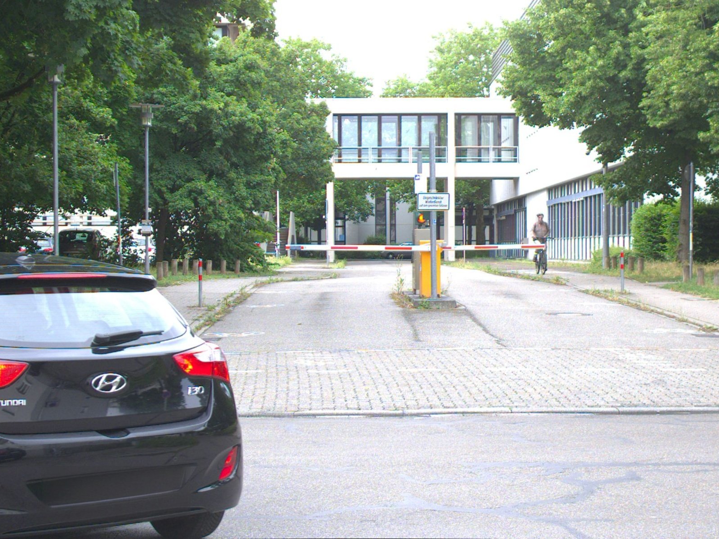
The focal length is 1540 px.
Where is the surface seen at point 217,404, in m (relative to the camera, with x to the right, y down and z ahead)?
(-0.65, 0.61, 7.00)

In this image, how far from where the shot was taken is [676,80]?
36.3 metres

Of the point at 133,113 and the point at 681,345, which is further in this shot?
the point at 133,113

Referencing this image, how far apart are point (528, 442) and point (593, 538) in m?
3.77

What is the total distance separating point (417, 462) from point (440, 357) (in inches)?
316

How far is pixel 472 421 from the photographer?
1376cm

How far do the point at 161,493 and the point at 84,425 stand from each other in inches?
17.7

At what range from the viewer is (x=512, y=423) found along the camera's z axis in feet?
44.4

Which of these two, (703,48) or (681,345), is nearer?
(681,345)

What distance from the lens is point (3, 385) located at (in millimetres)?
6369

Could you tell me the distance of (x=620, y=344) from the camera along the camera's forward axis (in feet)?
66.9

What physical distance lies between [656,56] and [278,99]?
19566 millimetres

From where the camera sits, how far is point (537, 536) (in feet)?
26.2

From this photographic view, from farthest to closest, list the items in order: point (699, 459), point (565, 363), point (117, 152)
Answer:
point (117, 152) > point (565, 363) > point (699, 459)

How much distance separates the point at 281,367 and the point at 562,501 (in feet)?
28.9

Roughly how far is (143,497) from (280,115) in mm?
43848

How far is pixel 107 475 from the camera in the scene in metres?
6.47

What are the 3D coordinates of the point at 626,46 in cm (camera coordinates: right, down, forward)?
(665, -551, 3835)

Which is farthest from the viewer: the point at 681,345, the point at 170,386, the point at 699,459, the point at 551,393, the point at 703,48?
the point at 703,48

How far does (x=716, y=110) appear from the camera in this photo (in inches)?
1539

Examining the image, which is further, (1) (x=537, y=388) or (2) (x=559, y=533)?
(1) (x=537, y=388)

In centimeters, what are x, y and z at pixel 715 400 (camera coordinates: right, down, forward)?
(348, 127, 1506)

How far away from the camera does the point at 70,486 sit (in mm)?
6416
